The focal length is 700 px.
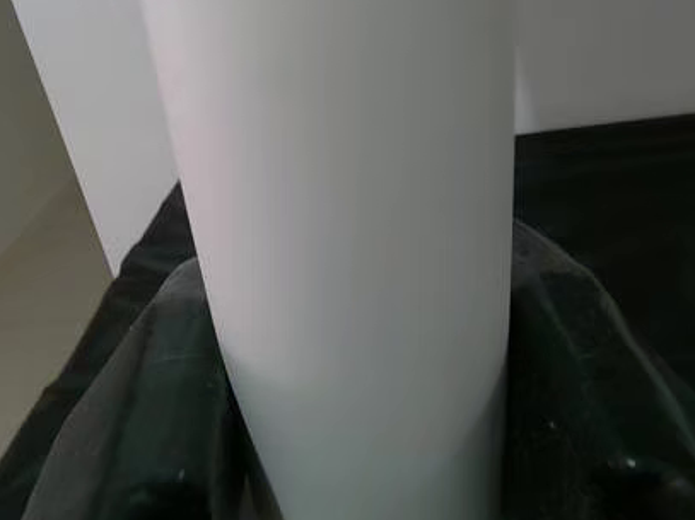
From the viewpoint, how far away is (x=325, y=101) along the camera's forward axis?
5.4cm

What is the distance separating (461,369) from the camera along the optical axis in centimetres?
6.5

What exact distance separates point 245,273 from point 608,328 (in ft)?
0.11

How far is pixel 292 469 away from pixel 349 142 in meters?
0.03

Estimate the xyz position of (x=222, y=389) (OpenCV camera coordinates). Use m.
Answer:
(-0.011, 0.012, 0.063)

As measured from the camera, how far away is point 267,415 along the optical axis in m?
0.07

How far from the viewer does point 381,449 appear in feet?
0.21

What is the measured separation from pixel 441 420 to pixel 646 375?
0.02 meters

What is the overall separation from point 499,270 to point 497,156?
1.1cm

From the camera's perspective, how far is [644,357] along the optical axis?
0.06 m

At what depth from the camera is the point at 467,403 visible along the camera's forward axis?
0.07m

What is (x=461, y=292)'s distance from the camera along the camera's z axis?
0.06 meters

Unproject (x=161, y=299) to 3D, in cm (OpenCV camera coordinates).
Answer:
(-1.9, 0.4, 7.0)

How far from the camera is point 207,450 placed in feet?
0.19

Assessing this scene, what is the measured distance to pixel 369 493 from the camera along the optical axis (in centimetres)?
6.8

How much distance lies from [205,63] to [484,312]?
33mm

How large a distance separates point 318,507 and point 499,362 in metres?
0.02

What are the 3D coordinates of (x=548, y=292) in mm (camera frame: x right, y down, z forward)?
(19, 3, 69)
